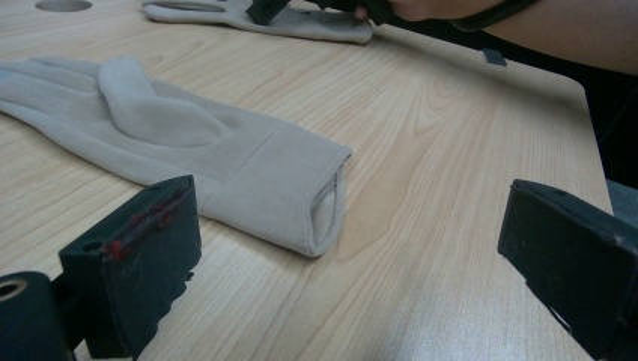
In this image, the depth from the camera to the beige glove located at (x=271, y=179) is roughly 6.9 inches.
